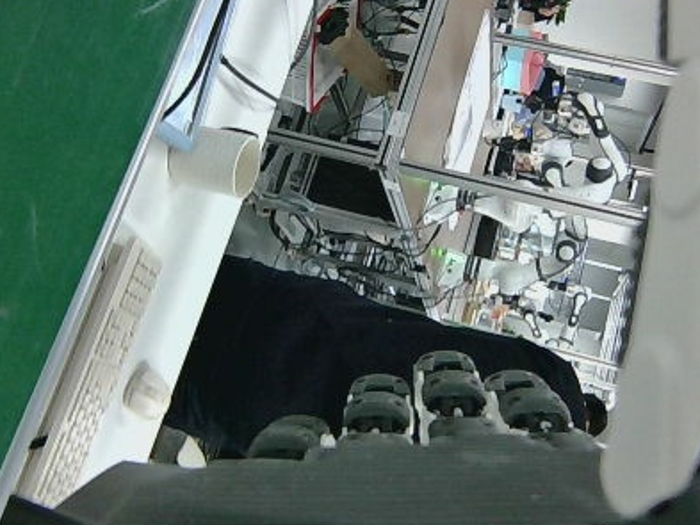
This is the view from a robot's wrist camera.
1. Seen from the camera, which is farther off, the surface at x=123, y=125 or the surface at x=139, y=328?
The surface at x=139, y=328.
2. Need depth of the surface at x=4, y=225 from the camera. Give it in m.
0.333 m.
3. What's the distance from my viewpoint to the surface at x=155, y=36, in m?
0.396 m.
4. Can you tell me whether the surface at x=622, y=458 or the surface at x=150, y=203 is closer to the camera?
The surface at x=622, y=458.
